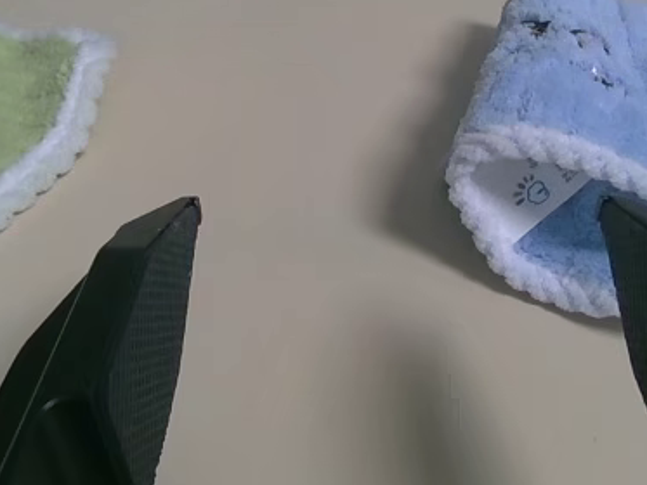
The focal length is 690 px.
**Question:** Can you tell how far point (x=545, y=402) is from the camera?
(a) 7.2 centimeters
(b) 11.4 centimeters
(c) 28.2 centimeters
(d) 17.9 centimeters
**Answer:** d

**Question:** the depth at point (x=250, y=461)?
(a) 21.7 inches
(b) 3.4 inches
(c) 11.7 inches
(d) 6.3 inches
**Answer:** d

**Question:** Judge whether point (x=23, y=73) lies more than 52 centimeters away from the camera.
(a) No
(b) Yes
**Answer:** a

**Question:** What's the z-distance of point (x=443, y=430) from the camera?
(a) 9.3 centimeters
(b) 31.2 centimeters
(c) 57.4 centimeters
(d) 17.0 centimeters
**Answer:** d

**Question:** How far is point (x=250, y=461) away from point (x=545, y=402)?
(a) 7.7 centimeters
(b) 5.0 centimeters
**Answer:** a

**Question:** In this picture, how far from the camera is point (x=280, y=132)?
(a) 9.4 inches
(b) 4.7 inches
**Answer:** a

